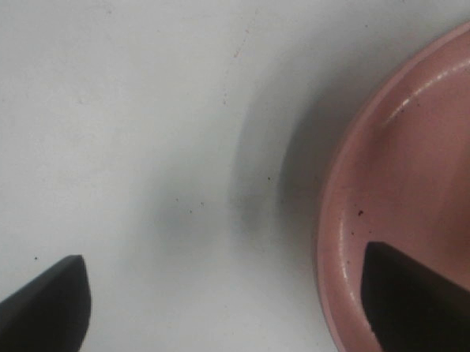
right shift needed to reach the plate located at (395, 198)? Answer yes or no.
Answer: yes
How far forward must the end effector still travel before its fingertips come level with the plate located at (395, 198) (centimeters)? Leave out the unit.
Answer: 7.4
